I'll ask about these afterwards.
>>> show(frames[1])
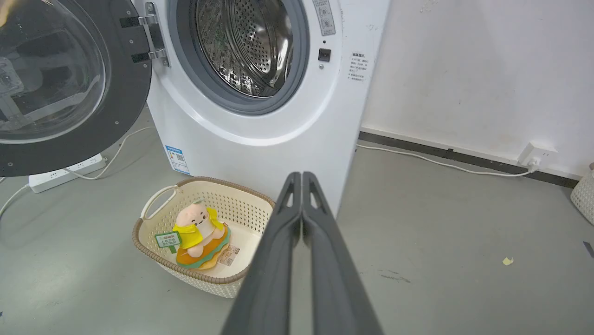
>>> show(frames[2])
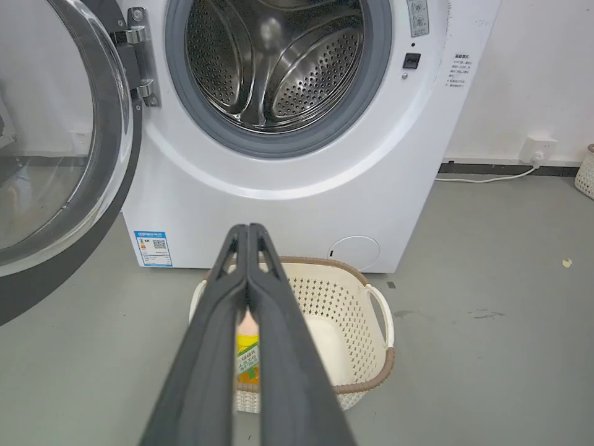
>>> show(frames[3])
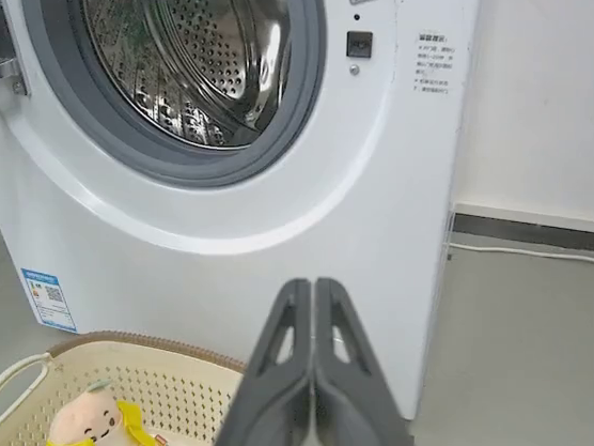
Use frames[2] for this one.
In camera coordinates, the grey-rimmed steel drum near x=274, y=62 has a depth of 78 cm.
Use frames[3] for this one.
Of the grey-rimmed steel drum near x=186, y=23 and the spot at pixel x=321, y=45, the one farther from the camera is the grey-rimmed steel drum near x=186, y=23.
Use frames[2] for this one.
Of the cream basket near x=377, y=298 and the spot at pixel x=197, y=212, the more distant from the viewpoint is the spot at pixel x=197, y=212.
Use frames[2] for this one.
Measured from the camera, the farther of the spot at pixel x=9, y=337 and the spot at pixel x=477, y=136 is the spot at pixel x=477, y=136.
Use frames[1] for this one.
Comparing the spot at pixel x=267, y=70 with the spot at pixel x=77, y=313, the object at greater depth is the spot at pixel x=267, y=70.
